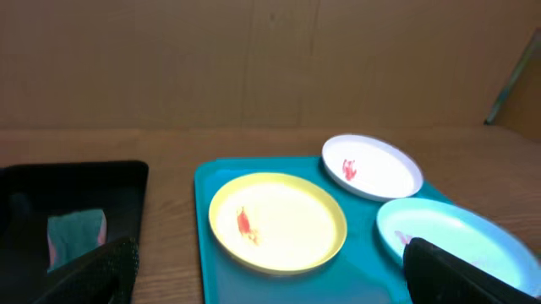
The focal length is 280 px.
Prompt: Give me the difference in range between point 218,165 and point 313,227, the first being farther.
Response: 3.7 inches

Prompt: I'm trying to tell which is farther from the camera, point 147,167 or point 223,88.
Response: Point 223,88

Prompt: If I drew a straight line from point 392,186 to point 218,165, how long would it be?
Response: 12.3 inches

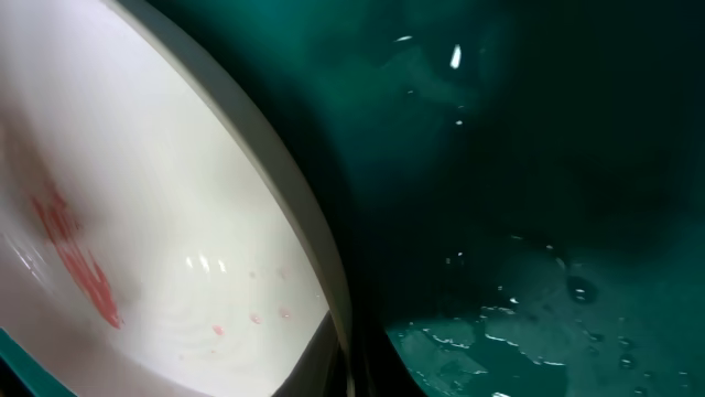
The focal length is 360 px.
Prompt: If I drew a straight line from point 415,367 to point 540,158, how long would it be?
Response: 2.7 inches

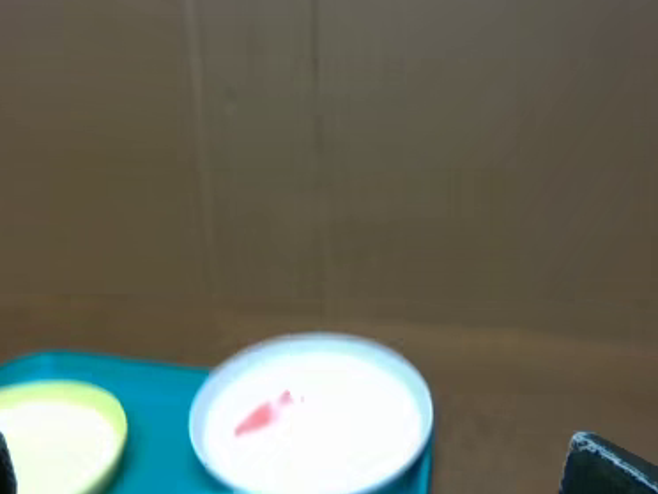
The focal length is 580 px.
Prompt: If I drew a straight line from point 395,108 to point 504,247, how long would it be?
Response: 7.1 inches

